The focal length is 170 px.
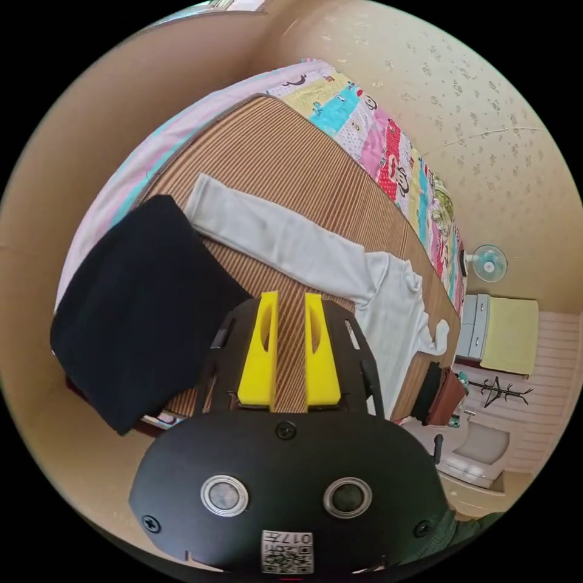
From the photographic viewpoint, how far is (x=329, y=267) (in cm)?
31.6

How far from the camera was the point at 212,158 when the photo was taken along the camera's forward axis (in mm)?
214

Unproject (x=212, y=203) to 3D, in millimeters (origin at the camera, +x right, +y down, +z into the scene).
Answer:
(-123, -142, 217)

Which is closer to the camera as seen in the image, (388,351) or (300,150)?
(300,150)

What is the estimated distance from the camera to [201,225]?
213 mm

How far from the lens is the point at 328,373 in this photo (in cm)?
7.1

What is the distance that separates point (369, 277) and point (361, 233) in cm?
11.1

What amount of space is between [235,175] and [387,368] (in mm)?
607

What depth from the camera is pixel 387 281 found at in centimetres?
41.1

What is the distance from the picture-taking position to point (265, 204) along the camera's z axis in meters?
0.253

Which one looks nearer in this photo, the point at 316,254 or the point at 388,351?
the point at 316,254

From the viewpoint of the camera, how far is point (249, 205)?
0.794ft

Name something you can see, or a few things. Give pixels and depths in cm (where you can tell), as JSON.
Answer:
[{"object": "white long sleeve", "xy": [340, 267], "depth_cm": 32.6}, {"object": "patchwork quilt", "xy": [388, 152]}, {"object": "black garment", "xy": [139, 310]}, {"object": "striped woven mat", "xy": [285, 176], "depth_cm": 28.1}]

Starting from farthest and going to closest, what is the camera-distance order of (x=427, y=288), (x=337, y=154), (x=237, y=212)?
(x=427, y=288) → (x=337, y=154) → (x=237, y=212)

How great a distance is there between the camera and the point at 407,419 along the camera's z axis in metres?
0.591

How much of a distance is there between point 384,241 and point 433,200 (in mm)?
698

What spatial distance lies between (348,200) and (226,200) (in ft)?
0.924

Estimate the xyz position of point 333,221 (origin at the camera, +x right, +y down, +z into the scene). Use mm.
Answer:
(82, -163, 338)
